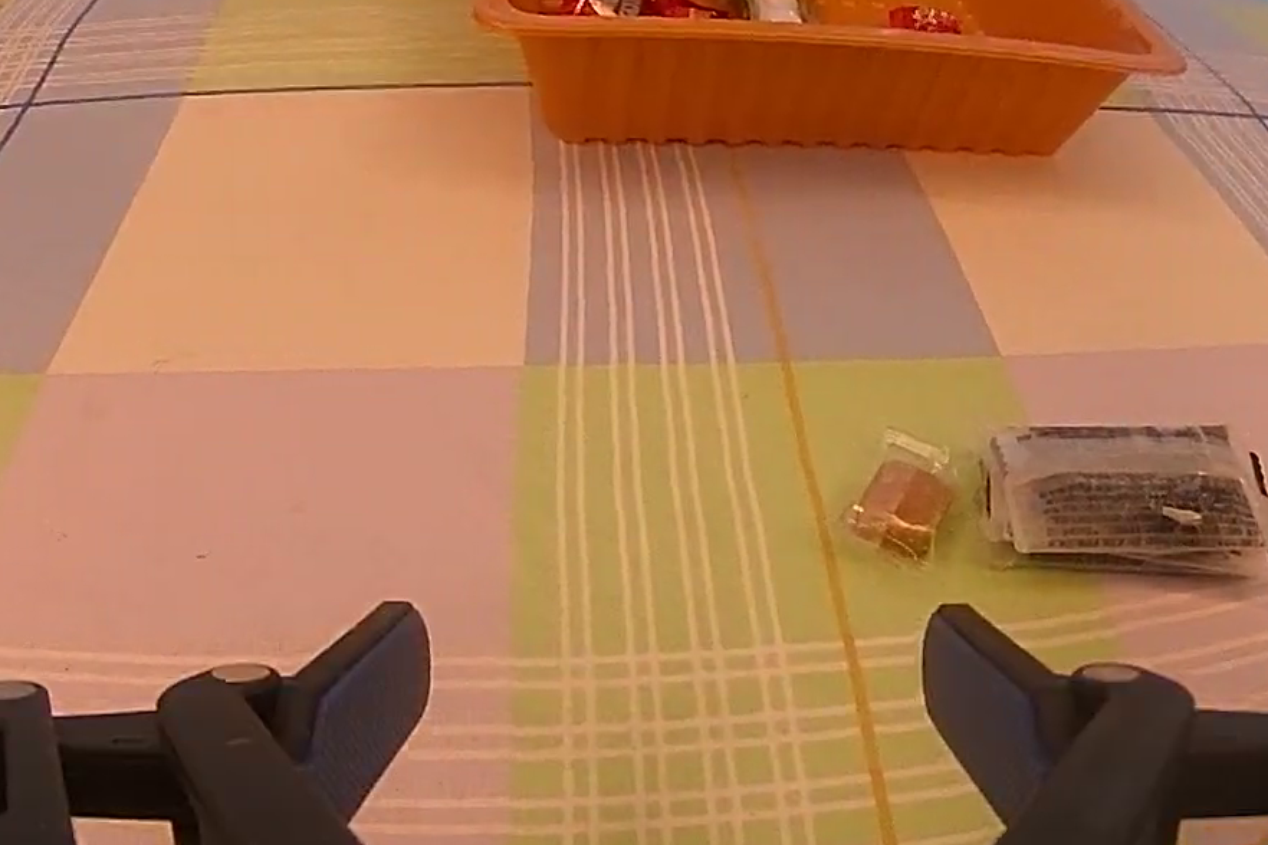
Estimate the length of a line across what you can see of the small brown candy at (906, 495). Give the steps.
Real span ≈ 2.2 cm
Endpoints: (868, 478), (946, 514)
Apparent span = √((946 - 868)² + (514 - 478)²) = 86 px
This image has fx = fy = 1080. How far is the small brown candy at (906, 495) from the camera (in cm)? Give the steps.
Depth = focal length × real span / apparent span = 1080 × 2.2 / 86 = 27.6 cm
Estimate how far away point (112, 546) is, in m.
0.239
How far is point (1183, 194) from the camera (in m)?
0.420
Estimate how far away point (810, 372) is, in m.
0.313
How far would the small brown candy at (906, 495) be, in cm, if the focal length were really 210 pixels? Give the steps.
Depth = focal length × real span / apparent span = 210 × 2.2 / 86 = 5.4 cm
